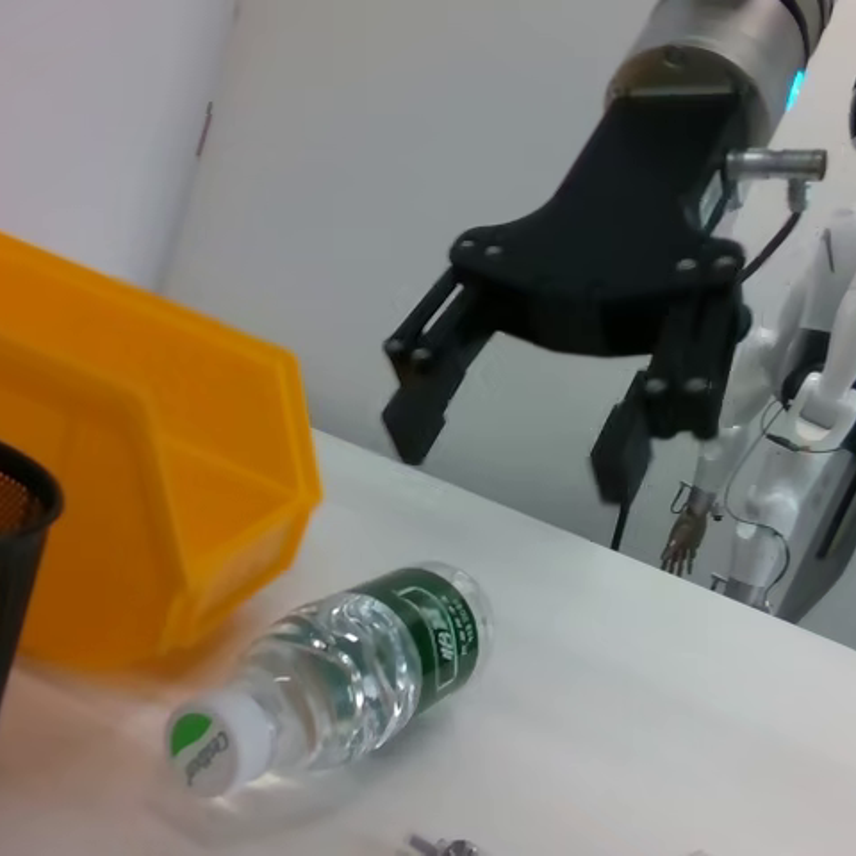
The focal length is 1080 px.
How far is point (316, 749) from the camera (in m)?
0.373
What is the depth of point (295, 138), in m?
0.828
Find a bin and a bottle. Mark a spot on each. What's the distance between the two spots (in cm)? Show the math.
Bin: pixel (90, 482), depth ≈ 38.5 cm
Bottle: pixel (330, 687), depth ≈ 37.8 cm
Difference across the image ≈ 11.1 cm
Depth difference = 38.5 - 37.8 = 0.7 cm
Distance = √(difference across the image² + depth difference²) = √(11.1² + 0.7²) = 11.1 cm
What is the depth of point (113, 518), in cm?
38.4
